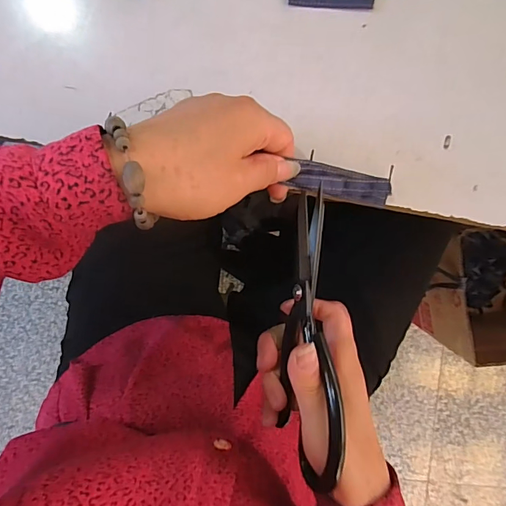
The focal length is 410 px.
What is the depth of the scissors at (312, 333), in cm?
27.6
